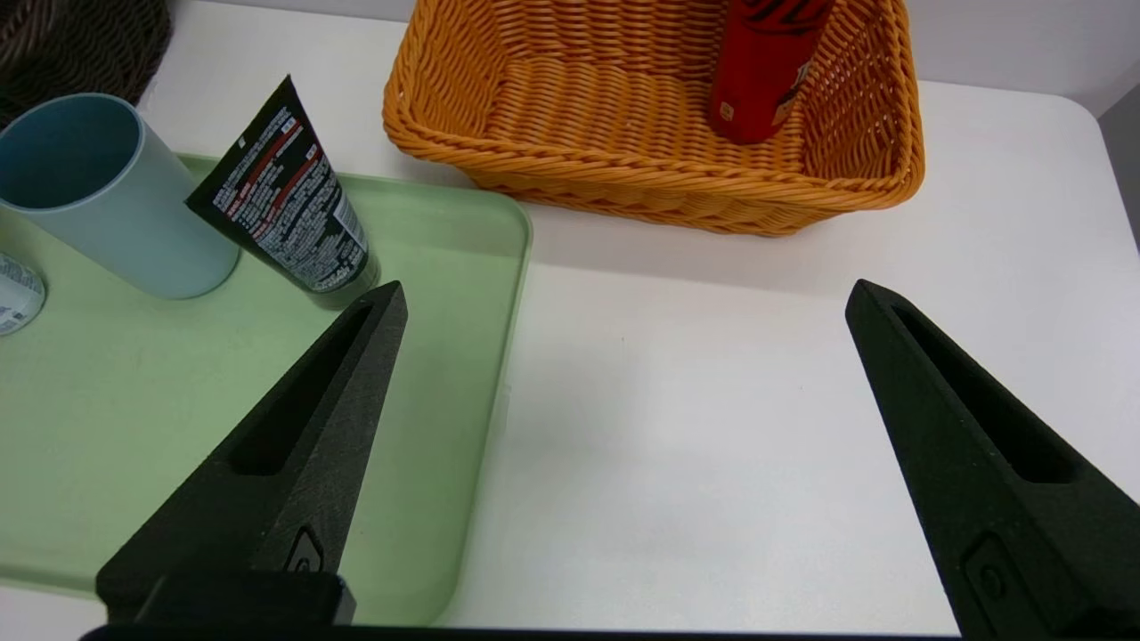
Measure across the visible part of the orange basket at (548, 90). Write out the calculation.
Real size ≈ 29.3 cm
Edge pixels: (384, 117), (919, 117)
Size in the image = 919 - 384 = 535 px
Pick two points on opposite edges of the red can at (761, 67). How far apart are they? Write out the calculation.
Real size ≈ 5.5 cm
Edge pixels: (719, 59), (807, 76)
Size in the image = sqrt((807 - 719)^2 + (76 - 59)^2) = 90 px
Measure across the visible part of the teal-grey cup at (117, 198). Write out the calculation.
Real size ≈ 7.2 cm
Edge pixels: (84, 254), (155, 134)
Size in the image = sqrt((155 - 84)^2 + (254 - 134)^2) = 139 px
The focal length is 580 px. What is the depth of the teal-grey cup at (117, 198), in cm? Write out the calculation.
Distance from the camera = focal length * real size / size in the image = 580 * 7.2 / 139 = 30.0 cm
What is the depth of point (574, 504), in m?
0.314
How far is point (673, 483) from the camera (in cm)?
32.0
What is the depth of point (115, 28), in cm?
39.5
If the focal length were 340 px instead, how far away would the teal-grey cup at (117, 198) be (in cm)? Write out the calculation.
Distance from the camera = focal length * real size / size in the image = 340 * 7.2 / 139 = 17.6 cm
